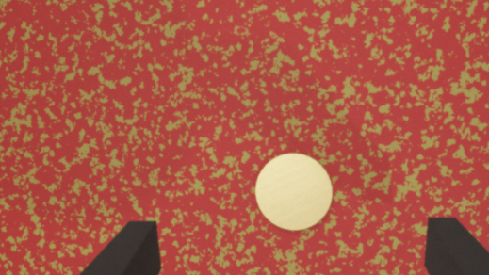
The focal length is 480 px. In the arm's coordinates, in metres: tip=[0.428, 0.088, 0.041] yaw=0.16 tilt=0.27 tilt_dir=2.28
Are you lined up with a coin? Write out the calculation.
Coin: at (294, 191)
Where the gripper would land: (306, 218)
Error right in the picture ≈ -0.004 m
Error up in the picture ≈ 0.008 m
Picture right, in the arm's axes = (cos(yaw), sin(yaw)) = (cos(0.16), sin(0.16)) = (0.987, 0.159)
Picture up, in the arm's axes = (-sin(yaw), cos(yaw)) = (-0.159, 0.987)
Move = error right × picture right + error up × picture up = -0.004 × (0.987, 0.159) + 0.008 × (-0.159, 0.987) = (-0.005, 0.007) m
Target = tip + move = (0.428, 0.088) + (-0.005, 0.007) = (0.423, 0.095) m
Length of the move = √((-0.005)² + 0.007²) = 0.009 m
Lined up (within 0.02 m)? 0.009 < 0.02, so yes
